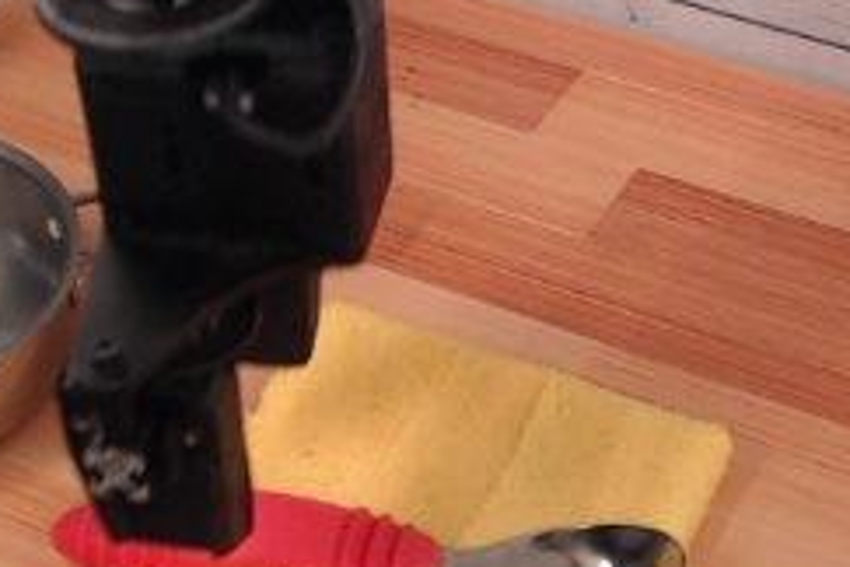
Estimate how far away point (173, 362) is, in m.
0.365
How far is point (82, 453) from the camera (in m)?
0.373
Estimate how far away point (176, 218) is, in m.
0.367
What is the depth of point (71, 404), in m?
0.364
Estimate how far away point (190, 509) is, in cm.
39.3
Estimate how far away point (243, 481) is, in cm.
38.6
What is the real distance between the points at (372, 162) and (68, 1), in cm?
5.8
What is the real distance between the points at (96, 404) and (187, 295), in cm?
2.5
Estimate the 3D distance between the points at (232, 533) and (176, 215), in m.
0.061
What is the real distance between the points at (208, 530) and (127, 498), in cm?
1.6
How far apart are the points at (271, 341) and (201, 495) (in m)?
0.060
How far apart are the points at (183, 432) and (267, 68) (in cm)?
6.6
